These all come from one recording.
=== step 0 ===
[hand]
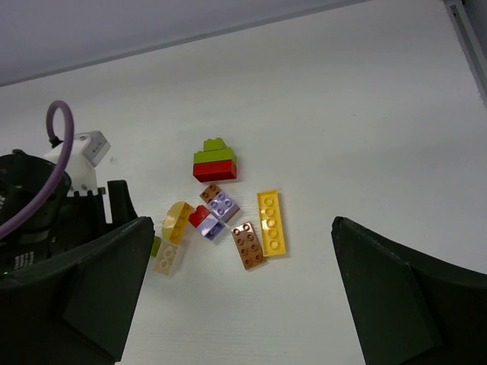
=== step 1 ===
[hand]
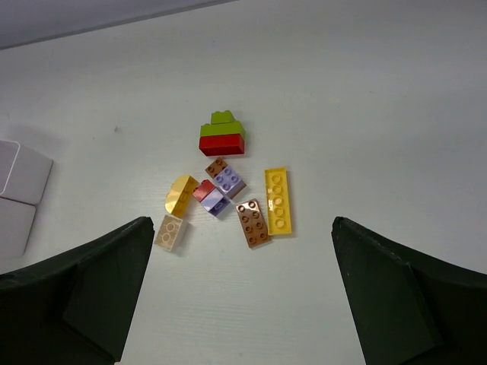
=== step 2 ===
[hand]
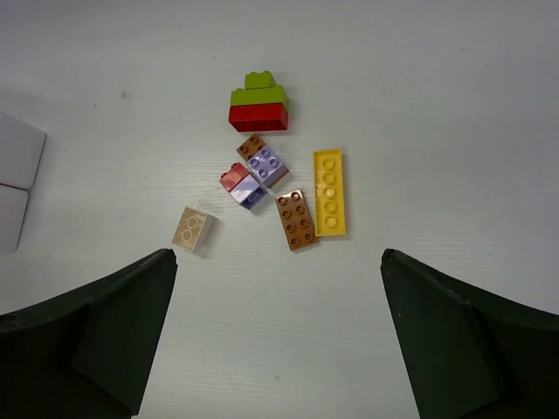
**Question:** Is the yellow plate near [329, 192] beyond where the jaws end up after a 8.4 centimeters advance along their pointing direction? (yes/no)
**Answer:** Yes

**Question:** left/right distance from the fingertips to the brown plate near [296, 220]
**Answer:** Right: 2.1 centimeters

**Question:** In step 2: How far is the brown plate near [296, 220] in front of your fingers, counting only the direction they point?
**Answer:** 15.4 centimeters

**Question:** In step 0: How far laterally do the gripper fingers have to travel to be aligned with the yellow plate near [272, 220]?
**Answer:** Right: 4.4 centimeters

